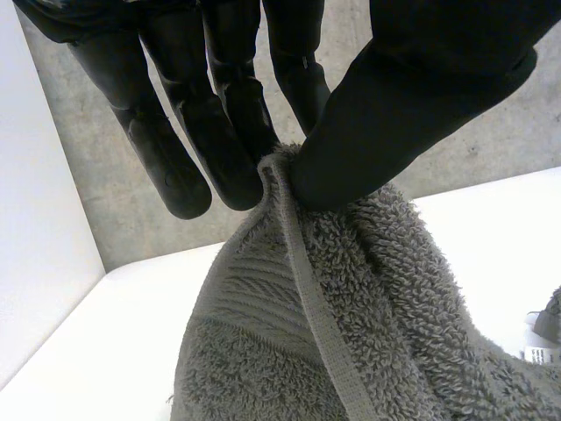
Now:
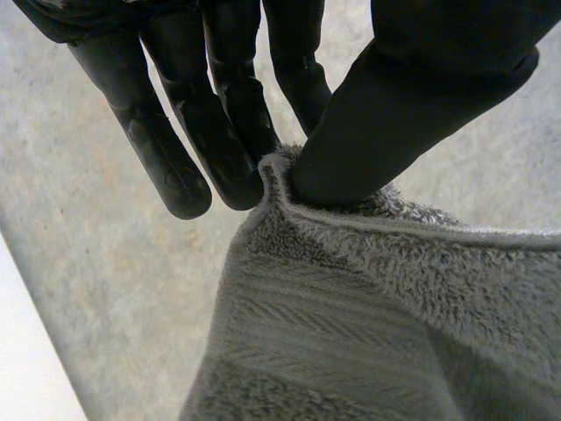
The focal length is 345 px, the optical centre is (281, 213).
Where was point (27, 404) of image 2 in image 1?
[6, 124]
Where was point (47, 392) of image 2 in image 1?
[31, 129]
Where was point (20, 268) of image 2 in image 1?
out of view
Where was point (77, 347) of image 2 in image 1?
[70, 104]
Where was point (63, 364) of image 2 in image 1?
[53, 118]
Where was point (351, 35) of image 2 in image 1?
out of view
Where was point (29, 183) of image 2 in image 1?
out of view
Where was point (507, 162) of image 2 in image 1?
out of view
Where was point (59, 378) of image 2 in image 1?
[46, 126]
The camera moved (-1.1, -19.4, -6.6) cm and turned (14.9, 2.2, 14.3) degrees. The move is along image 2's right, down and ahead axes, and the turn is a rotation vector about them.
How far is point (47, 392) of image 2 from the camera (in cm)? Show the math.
Same point in image 1: (31, 129)
Lens distortion: small
Without the rotation = (31, 129) rotated by (-14.9, -2.2, -14.3) degrees = (10, 285)
Shift in y = 285 − 392 = -107 px
Pixels from centre = 285 − 213 = 72 px
Depth = (focal length × move down − pixels from centre × move ahead) / shift = (345 × (-19.4) − 72 × (-6.6)) / (-107) = (-6693 − (-475.2)) / (-107) = -6217.8 / (-107) = 58.1 cm
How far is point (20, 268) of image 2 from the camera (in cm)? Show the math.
Same point in image 1: out of view, so can't triangulate
Depth by eye ≈ 64.4 cm
